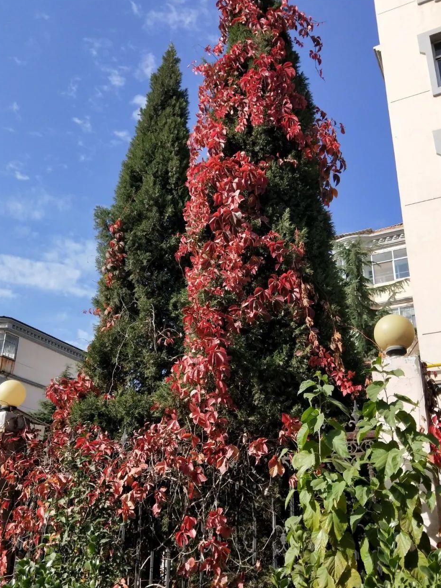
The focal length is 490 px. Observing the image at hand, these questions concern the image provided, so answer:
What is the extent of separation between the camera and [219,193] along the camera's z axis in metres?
4.52

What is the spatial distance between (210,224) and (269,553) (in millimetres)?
2738

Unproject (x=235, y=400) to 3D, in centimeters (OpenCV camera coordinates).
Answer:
(12, 87, 402)

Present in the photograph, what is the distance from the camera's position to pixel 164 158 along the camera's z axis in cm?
612

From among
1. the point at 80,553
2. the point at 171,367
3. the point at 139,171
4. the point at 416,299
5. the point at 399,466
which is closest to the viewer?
the point at 399,466

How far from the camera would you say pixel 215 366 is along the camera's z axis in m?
3.83

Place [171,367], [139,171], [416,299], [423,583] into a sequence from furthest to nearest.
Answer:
[416,299] → [139,171] → [171,367] → [423,583]

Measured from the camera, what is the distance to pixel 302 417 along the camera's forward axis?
2869 millimetres

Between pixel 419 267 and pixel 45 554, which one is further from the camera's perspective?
pixel 419 267

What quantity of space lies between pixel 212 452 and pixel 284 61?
4058mm

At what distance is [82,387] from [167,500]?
1870 mm

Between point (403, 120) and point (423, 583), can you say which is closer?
point (423, 583)

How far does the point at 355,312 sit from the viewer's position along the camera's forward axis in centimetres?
1736

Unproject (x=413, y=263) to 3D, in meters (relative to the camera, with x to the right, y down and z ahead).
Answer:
(3.39, -0.53, 8.71)

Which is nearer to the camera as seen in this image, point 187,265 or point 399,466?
point 399,466

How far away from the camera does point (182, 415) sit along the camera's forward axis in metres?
4.11

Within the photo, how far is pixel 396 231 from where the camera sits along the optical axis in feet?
72.7

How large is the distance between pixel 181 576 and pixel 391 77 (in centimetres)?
983

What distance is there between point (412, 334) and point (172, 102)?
4.52 metres

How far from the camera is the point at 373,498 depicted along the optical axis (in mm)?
2738

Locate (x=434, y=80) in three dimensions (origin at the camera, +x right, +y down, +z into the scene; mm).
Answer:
(4080, -4075, 9589)

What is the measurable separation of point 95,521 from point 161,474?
0.58 m

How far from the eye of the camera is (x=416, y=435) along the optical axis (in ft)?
9.11
